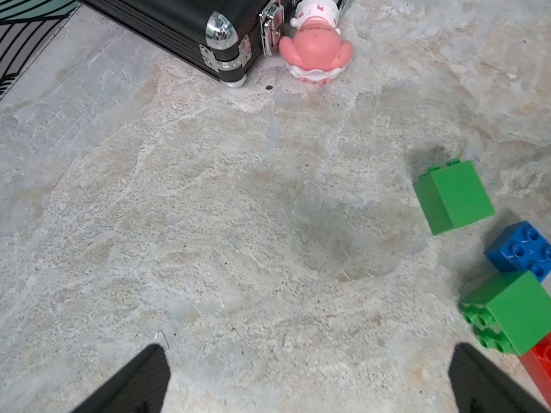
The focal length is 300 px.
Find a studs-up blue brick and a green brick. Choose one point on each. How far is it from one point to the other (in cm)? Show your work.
Studs-up blue brick: pixel (519, 251), depth ~ 20.5 cm
Green brick: pixel (510, 311), depth ~ 18.3 cm
Difference across the image ~ 3.6 cm
Depth difference = 20.5 - 18.3 = 2.2 cm
Straight-line distance = sqrt(difference across the image**2 + depth difference**2) = sqrt(3.6**2 + 2.2**2) = 4.2 cm
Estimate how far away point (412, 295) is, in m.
0.211
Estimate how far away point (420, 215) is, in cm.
22.9
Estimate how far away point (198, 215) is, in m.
0.220
